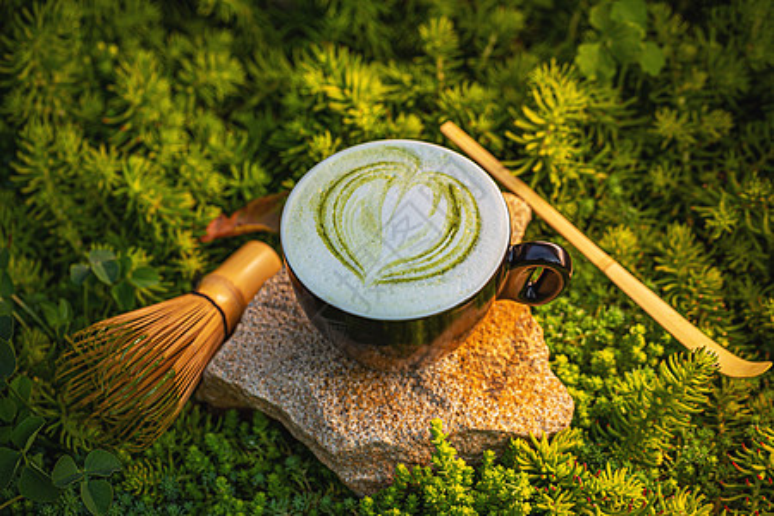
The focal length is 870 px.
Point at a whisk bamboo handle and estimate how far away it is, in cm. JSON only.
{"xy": [239, 279], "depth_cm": 43.3}
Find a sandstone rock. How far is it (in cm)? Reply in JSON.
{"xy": [387, 399], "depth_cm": 38.3}
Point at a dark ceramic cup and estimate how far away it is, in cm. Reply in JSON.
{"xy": [408, 253], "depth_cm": 34.3}
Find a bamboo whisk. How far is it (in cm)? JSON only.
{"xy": [159, 351], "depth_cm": 39.5}
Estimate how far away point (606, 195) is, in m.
0.468
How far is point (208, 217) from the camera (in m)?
0.458
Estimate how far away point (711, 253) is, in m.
0.443
